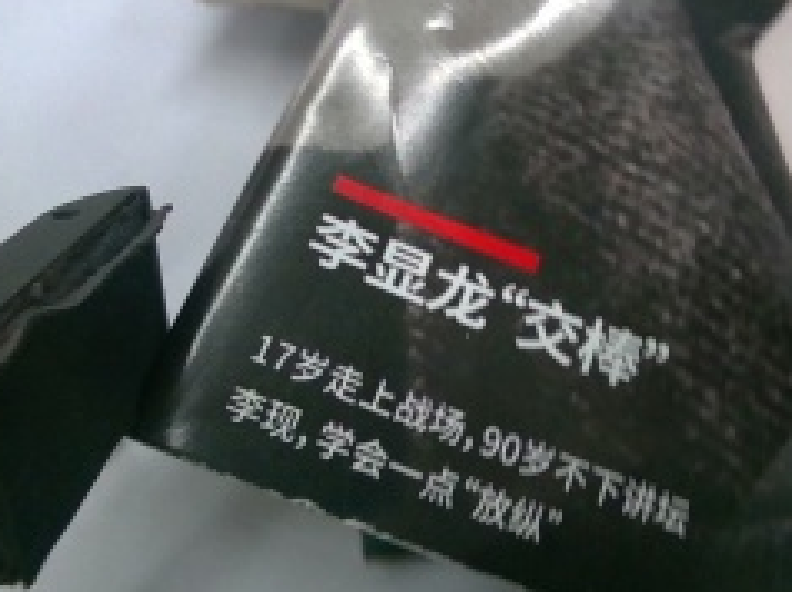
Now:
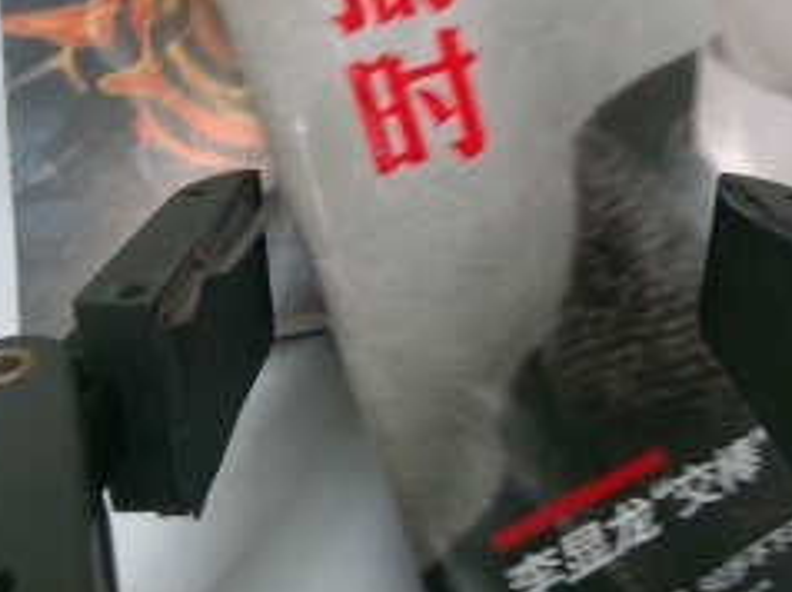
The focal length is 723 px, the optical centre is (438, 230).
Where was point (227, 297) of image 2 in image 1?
on the gripper
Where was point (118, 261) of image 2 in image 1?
on the gripper
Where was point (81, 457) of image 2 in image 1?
on the gripper
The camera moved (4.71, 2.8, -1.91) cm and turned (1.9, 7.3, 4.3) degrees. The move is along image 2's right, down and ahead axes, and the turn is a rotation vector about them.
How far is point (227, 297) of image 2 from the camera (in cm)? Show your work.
Same point in image 1: it moves with the camera, so can't triangulate
Depth ~ 7.7 cm
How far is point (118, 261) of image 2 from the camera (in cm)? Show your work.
Same point in image 1: it moves with the camera, so can't triangulate
Depth ~ 6.8 cm
